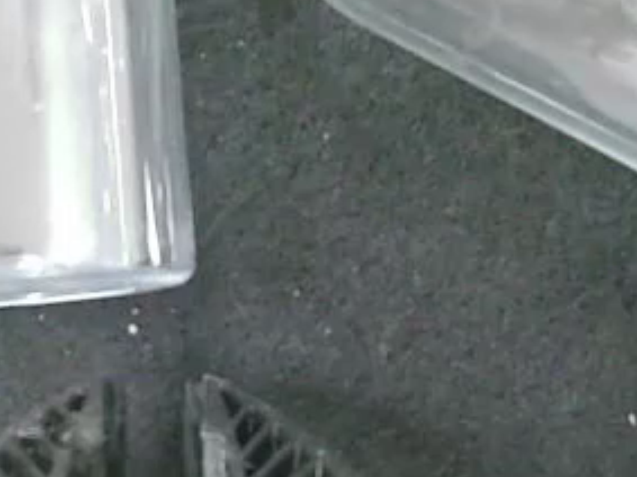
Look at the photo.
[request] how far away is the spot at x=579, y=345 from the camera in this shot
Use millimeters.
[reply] About 141 millimeters.
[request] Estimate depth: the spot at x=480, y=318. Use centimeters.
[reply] About 14 centimeters.
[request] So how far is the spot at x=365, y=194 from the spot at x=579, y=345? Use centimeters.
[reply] About 3 centimeters.
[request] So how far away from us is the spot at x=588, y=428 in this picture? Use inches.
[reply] About 6 inches.
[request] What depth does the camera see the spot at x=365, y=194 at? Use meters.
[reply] About 0.14 meters.
